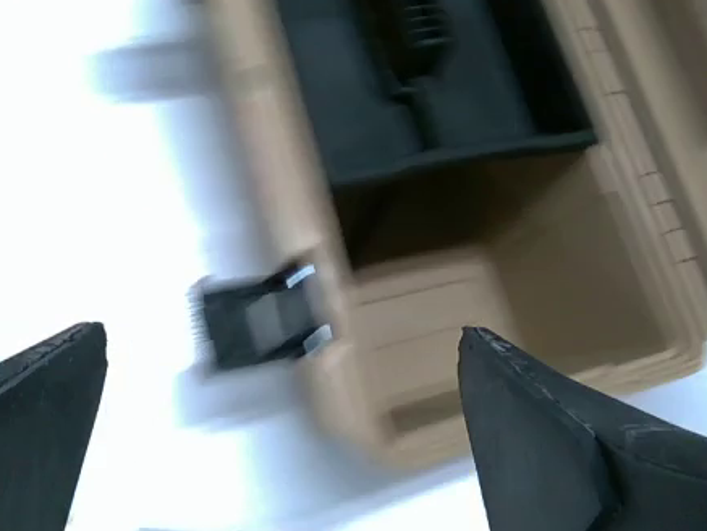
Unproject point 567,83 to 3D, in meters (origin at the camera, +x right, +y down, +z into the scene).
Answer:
(0.143, -0.122, 0.439)

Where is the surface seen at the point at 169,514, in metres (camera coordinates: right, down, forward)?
(-0.128, 0.173, 0.431)

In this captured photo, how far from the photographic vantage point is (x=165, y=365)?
1.503ft

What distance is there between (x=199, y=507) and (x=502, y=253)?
0.314 meters

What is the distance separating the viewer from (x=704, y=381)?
2.027 feet

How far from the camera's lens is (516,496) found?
11.1 centimetres

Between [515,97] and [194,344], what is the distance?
29.7 cm

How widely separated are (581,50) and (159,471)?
1.346ft

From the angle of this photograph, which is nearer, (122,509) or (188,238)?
(122,509)

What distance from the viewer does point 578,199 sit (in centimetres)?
45.8

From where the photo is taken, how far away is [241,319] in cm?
34.2

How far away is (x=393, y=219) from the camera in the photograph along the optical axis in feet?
1.813

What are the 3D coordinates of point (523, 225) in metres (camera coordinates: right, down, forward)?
(0.133, -0.031, 0.515)

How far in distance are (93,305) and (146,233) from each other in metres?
0.068

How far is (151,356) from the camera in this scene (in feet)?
1.496

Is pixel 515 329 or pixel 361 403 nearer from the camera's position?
pixel 361 403

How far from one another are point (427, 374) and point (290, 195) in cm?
24.0

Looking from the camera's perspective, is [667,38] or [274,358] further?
[667,38]

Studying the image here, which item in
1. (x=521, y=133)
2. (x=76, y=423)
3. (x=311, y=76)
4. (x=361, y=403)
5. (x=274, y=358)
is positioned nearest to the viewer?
(x=76, y=423)

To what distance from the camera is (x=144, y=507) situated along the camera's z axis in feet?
1.399

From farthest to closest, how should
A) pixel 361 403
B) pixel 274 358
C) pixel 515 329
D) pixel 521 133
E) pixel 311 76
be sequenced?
pixel 515 329 > pixel 521 133 > pixel 311 76 > pixel 274 358 > pixel 361 403

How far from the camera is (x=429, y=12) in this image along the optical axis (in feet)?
1.337

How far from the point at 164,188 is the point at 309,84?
155mm
